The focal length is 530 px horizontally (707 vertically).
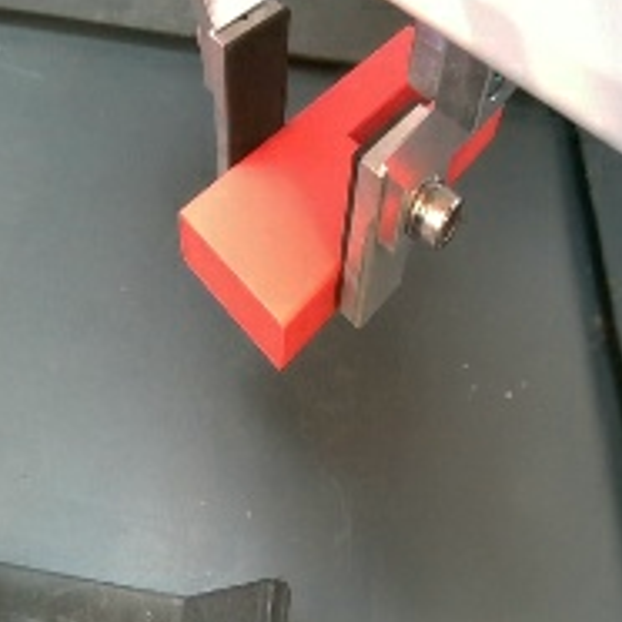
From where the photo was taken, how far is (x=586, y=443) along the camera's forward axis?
195 mm

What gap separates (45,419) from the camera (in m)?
0.180

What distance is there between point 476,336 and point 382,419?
0.162 feet

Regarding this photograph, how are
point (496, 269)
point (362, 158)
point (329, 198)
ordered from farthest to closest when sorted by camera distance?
point (496, 269)
point (329, 198)
point (362, 158)

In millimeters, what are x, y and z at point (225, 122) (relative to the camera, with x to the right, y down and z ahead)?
(-24, -39, 145)

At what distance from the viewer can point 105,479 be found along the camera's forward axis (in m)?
0.172

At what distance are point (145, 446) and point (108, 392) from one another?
0.022 m

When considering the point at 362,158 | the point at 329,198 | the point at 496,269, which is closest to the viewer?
the point at 362,158

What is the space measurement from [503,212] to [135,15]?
198 millimetres

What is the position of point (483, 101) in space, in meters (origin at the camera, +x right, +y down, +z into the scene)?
(0.033, -0.030, 0.104)

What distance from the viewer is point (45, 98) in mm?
254

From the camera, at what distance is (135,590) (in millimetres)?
152

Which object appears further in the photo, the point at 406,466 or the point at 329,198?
the point at 406,466

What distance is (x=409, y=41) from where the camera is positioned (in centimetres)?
19.1

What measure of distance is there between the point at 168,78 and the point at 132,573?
187mm

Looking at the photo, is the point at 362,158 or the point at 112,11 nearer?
the point at 362,158

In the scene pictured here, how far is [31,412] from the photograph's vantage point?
18.0cm

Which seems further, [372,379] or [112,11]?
[112,11]

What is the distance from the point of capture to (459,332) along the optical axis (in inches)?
8.35

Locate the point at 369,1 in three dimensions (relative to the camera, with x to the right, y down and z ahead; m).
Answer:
(0.029, -0.115, 0.265)

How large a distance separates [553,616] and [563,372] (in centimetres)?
7.1

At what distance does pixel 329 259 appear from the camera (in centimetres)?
13.7

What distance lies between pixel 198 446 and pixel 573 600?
0.419 feet
